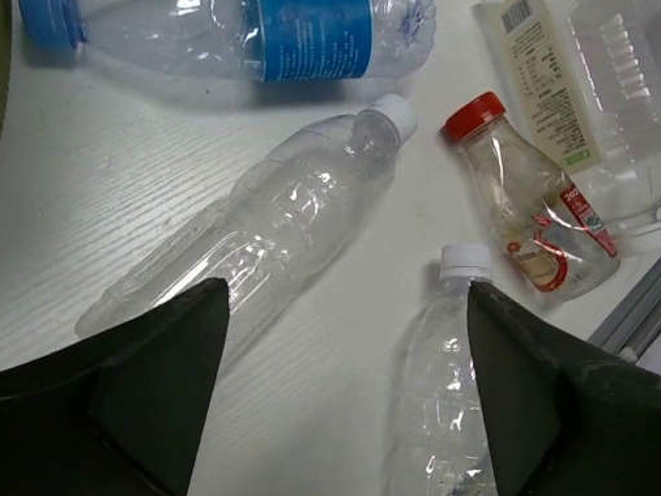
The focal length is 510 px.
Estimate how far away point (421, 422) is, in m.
0.314
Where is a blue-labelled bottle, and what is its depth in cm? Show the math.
Location: (230, 15)
Opposite edges: (22, 15), (434, 15)
Size in the image = 434 − 22 = 412 px
Actual size ≈ 22.2 cm
Depth = focal length × actual size / size in the image = 510 × 22.2 / 412 = 27.5 cm
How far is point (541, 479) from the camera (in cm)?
8.5
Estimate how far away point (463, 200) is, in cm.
36.3
